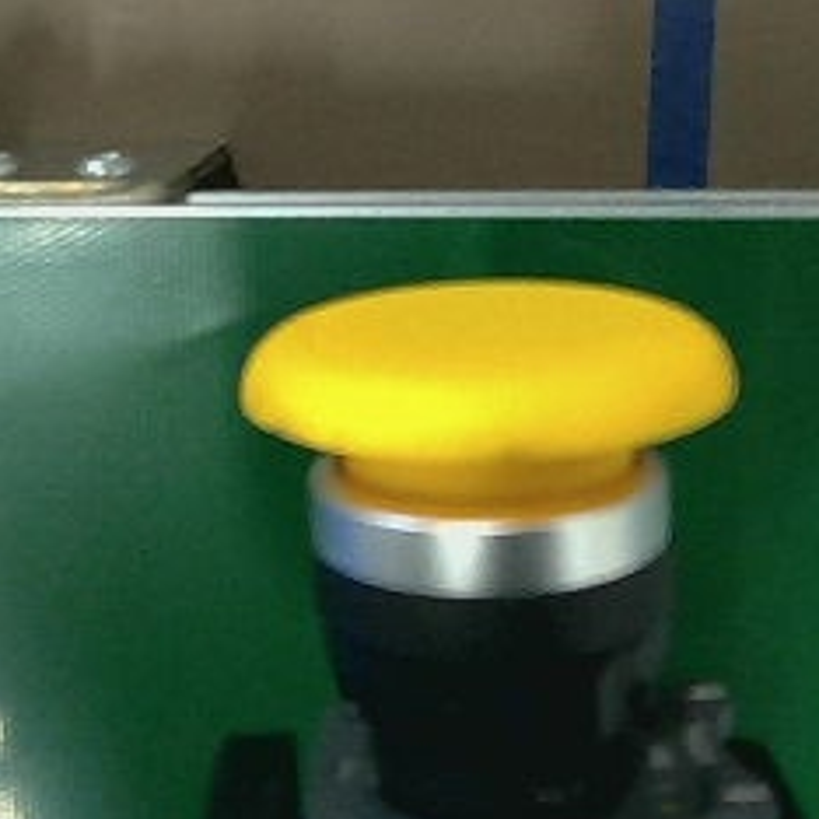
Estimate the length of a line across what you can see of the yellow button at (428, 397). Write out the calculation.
Physical span ≈ 4.1 cm
Edges: (243, 397), (733, 397)
Apparent span = 733 - 243 = 490 px
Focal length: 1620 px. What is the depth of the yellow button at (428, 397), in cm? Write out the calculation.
Depth = focal length × physical span / apparent span = 1620 × 4.1 / 490 = 13.6 cm
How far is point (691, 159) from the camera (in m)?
0.264
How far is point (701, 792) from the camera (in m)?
0.133
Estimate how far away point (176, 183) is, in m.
0.203
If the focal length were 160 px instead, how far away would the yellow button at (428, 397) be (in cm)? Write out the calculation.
Depth = focal length × physical span / apparent span = 160 × 4.1 / 490 = 1.3 cm
